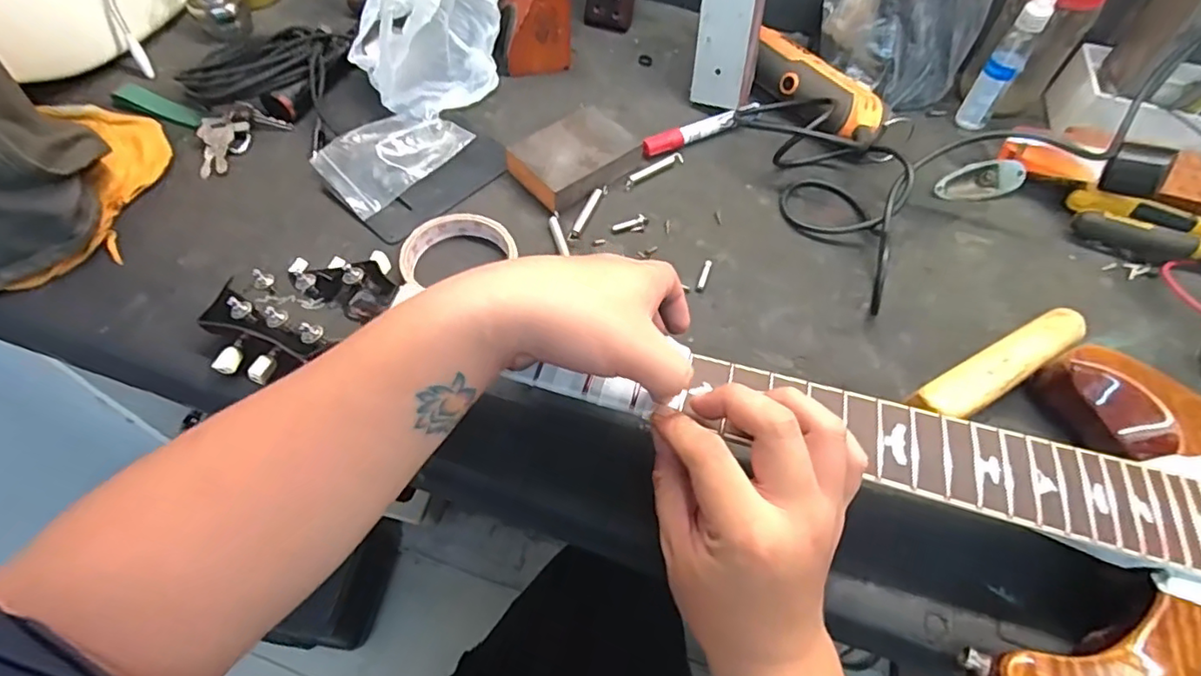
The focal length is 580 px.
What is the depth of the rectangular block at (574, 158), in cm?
51.5
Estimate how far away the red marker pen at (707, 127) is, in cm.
55.1
